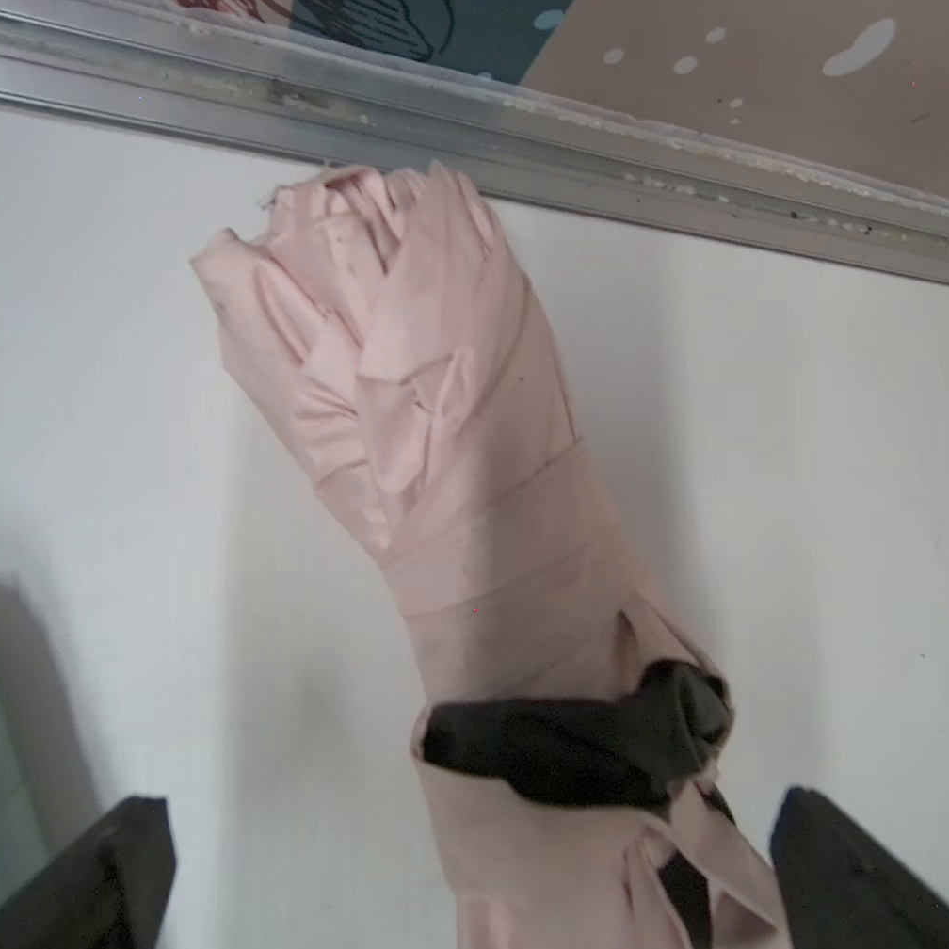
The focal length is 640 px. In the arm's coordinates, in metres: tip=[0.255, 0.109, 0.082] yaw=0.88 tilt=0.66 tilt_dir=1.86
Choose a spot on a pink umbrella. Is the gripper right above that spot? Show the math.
Pink umbrella: pixel (461, 456)
Where the gripper would land: (419, 754)
Offset right in the image ≈ 0.004 m
Offset up in the image ≈ 0.053 m
Image right, in the arm's axes = (cos(yaw), sin(yaw)) = (cos(0.88), sin(0.88)) = (0.637, 0.771)
Image up, in the arm's axes = (-sin(yaw), cos(yaw)) = (-0.771, 0.637)
Move = offset right × image right + offset up × image up = 0.004 × (0.637, 0.771) + 0.053 × (-0.771, 0.637) = (-0.038, 0.037) m
Target = tip + move = (0.255, 0.109) + (-0.038, 0.037) = (0.217, 0.146) m
Length of the move = √((-0.038)² + 0.037²) = 0.053 m
Lined up (within 0.02 m)? 0.053 ≥ 0.02, so no
